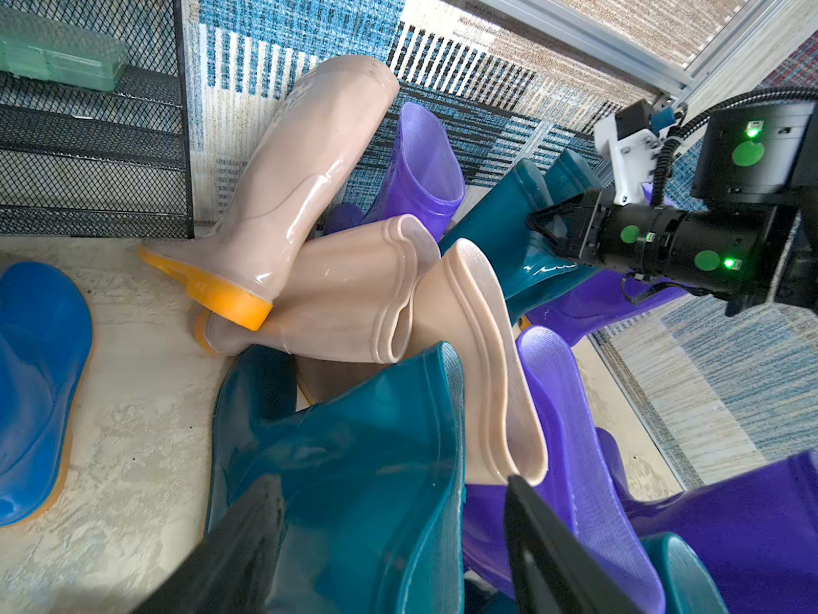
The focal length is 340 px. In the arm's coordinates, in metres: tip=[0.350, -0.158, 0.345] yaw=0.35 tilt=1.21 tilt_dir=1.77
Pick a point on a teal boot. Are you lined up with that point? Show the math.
Teal boot: pixel (344, 425)
Going straight down, the gripper lands at: (267, 578)
Offset right in the image ≈ 0.021 m
Offset up in the image ≈ 0.078 m
Image right, in the arm's axes = (cos(yaw), sin(yaw)) = (cos(0.35), sin(0.35)) = (0.939, 0.343)
Image up, in the arm's axes = (-sin(yaw), cos(yaw)) = (-0.343, 0.939)
Move = offset right × image right + offset up × image up = 0.021 × (0.939, 0.343) + 0.078 × (-0.343, 0.939) = (-0.007, 0.080) m
Target = tip + move = (0.350, -0.158) + (-0.007, 0.080) = (0.343, -0.078) m
Distance to move = √((-0.007)² + 0.080²) = 0.080 m
Lined up (within 0.02 m)? 0.080 ≥ 0.02, so no
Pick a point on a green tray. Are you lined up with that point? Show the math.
Green tray: pixel (21, 47)
Going straight down, the gripper lands at: (267, 578)
Offset right in the image ≈ -0.222 m
Offset up in the image ≈ 0.216 m
Image right, in the arm's axes = (cos(yaw), sin(yaw)) = (cos(0.35), sin(0.35)) = (0.939, 0.343)
Image up, in the arm's axes = (-sin(yaw), cos(yaw)) = (-0.343, 0.939)
Move = offset right × image right + offset up × image up = -0.222 × (0.939, 0.343) + 0.216 × (-0.343, 0.939) = (-0.283, 0.127) m
Target = tip + move = (0.350, -0.158) + (-0.283, 0.127) = (0.067, -0.031) m
Distance to move = √((-0.283)² + 0.127²) = 0.310 m
Lined up (within 0.02 m)? 0.310 ≥ 0.02, so no
